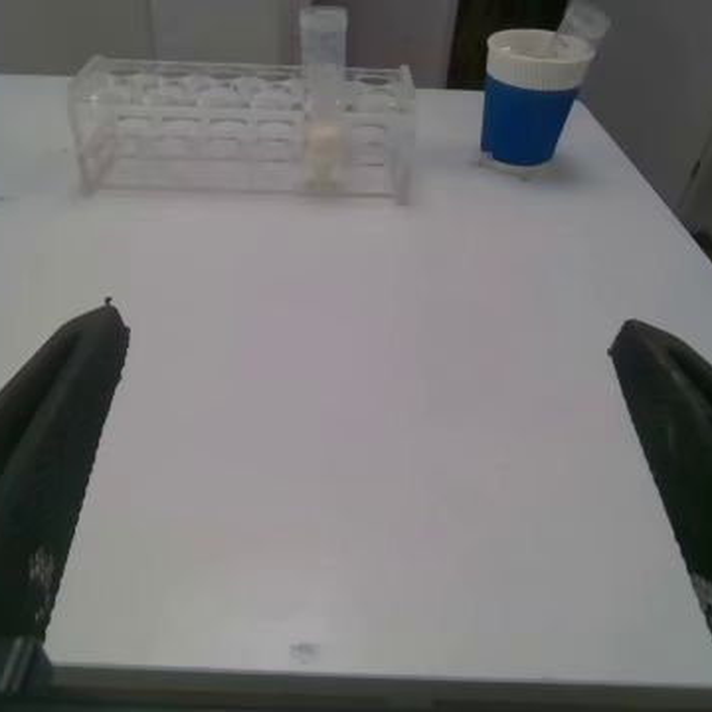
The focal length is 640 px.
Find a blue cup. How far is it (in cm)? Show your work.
Pixel: (538, 72)
Opposite edges: (484, 97), (573, 104)
Apparent size = √((573 − 484)² + (104 − 97)²) = 89 px
Real size ≈ 6.5 cm
Depth = focal length × real size / apparent size = 640 × 6.5 / 89 = 46.7 cm
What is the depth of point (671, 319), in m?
0.374
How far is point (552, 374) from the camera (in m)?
0.334
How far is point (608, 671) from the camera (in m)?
0.218
